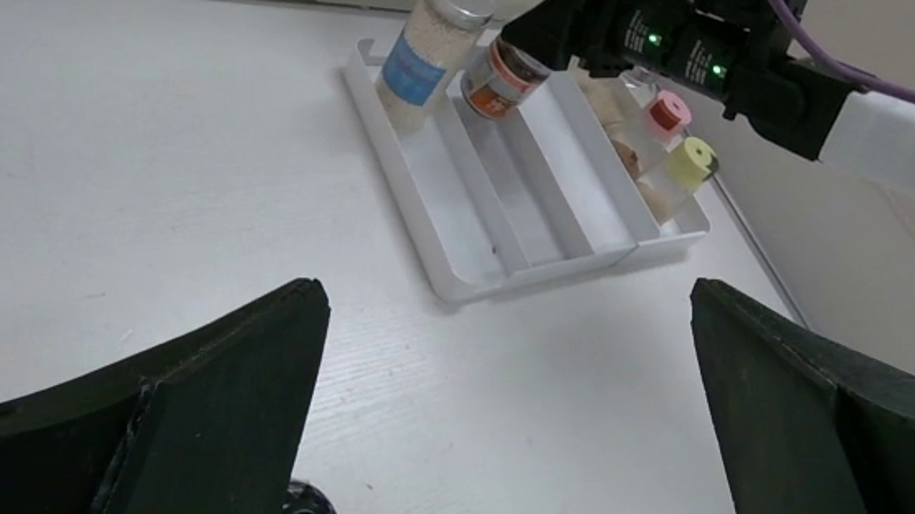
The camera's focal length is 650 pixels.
Input: Do you know how wide the red-white cap is?
Output: Approximately 4.5 centimetres.
Input: Work out how far the red-white cap is from the camera's viewpoint.
Output: Approximately 68.0 centimetres.
